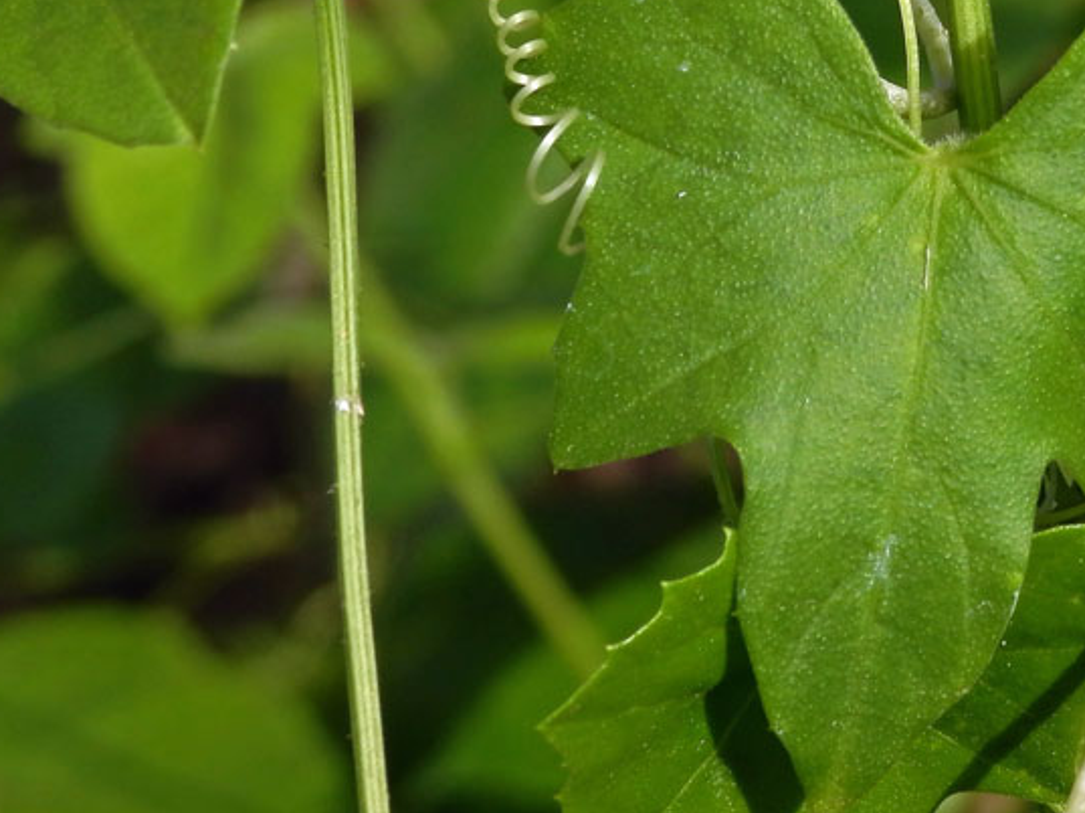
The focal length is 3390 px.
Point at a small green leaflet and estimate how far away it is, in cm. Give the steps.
Position in the image: (890, 296)
Edges: (809, 805), (837, 5)
Apparent span = √((837 − 809)² + (805 − 5)²) = 800 px
True span ≈ 4.3 cm
Depth = focal length × true span / apparent span = 3390 × 4.3 / 800 = 18.2 cm
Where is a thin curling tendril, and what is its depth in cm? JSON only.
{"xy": [528, 83], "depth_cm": 21.9}
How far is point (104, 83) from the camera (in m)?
0.176
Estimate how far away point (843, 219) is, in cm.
18.2
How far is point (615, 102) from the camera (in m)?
0.185
